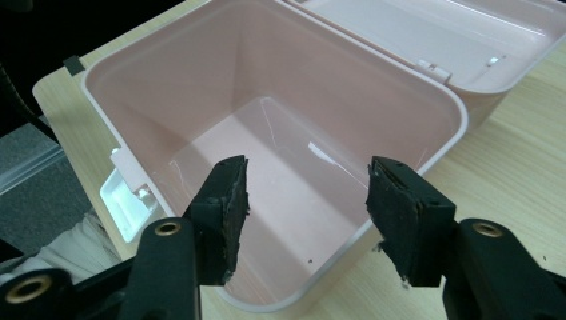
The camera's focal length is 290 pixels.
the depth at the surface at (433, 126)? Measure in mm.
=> 174 mm.
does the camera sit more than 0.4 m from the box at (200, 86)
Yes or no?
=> No
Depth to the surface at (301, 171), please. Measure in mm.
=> I'd estimate 285 mm.
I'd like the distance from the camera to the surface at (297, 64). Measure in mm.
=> Looks like 262 mm.
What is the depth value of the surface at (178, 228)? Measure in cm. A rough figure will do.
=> It's about 7 cm away.
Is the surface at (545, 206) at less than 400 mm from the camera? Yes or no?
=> Yes
